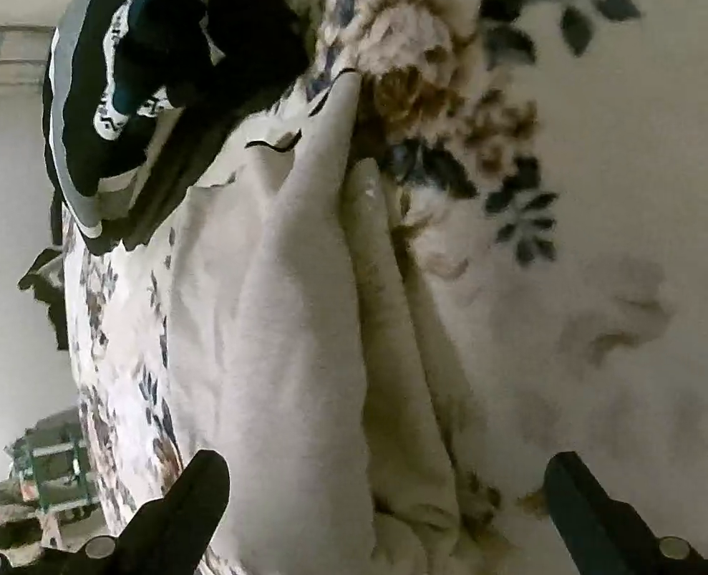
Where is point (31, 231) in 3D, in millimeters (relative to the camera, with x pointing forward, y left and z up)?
(1746, 1603, 319)

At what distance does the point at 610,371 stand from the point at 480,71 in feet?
0.451

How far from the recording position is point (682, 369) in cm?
12.0

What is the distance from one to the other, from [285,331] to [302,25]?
21.9 centimetres

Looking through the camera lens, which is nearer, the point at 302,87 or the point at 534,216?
the point at 534,216

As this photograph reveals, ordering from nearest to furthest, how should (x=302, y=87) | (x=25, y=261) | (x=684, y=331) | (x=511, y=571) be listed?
(x=684, y=331) → (x=511, y=571) → (x=302, y=87) → (x=25, y=261)

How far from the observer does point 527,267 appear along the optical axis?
0.546 ft

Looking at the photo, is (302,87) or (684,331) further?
(302,87)

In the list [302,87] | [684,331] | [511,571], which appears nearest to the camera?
[684,331]

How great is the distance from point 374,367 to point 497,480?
0.078m

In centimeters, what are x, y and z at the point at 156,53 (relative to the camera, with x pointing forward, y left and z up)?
(20.4, 11.1, 13.3)

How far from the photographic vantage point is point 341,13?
240 millimetres

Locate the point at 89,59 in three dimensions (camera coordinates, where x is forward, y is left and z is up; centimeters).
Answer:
(26.6, 20.8, 18.3)

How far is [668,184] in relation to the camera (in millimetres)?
122

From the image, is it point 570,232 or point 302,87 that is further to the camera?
point 302,87

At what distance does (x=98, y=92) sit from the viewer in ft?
0.825

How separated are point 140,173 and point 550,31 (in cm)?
31.3

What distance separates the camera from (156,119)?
282 millimetres

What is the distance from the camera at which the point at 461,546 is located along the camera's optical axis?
0.610 feet

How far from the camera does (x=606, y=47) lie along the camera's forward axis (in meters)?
0.132

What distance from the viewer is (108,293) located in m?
0.589

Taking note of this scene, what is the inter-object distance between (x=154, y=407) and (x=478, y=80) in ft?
1.511

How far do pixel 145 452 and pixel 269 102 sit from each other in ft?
1.484
